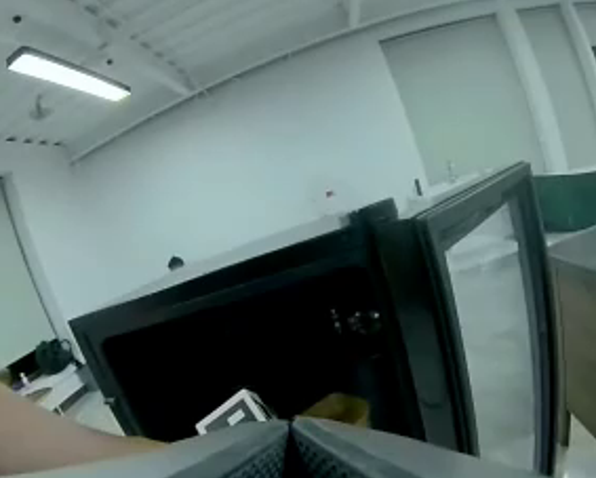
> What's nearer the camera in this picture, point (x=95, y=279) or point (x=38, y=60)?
point (x=38, y=60)
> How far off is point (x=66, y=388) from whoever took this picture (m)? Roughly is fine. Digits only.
2.6
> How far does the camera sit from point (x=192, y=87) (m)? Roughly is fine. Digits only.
3.4
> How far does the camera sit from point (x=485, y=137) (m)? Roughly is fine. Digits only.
3.3
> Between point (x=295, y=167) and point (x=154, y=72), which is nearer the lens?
point (x=154, y=72)
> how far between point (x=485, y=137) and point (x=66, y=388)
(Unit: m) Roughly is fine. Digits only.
5.3
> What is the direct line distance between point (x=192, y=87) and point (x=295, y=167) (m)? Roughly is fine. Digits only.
1.5
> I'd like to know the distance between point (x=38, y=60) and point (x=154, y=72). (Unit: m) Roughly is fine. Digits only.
1.3
